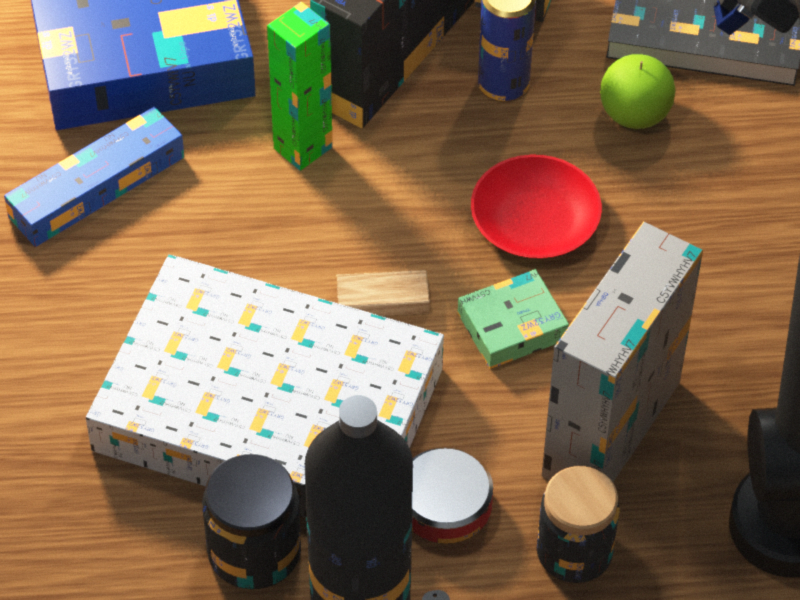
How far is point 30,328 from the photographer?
2.376 meters

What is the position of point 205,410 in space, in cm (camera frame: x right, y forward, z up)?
(-17.5, 225.5, -10.0)

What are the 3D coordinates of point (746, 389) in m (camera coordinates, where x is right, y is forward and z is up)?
(0.324, 2.341, -0.084)

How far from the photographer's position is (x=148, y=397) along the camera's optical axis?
7.425 ft

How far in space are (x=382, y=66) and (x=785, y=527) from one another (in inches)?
24.90

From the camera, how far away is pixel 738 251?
2.435m

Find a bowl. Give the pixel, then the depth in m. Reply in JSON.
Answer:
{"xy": [536, 206], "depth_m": 2.461}

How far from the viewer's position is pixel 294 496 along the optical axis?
7.072 ft

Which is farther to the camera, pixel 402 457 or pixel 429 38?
pixel 429 38

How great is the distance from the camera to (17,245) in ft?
7.984

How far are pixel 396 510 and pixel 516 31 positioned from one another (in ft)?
2.063

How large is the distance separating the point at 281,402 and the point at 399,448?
0.282 metres

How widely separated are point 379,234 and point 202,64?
9.82 inches

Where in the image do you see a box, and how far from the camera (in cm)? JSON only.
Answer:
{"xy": [94, 176], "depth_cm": 243.8}

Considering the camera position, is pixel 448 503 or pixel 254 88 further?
pixel 254 88

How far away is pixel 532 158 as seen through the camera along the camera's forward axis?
8.113ft

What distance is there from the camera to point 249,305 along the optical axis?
91.48 inches

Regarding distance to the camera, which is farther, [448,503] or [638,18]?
[638,18]

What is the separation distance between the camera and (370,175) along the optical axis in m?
2.487
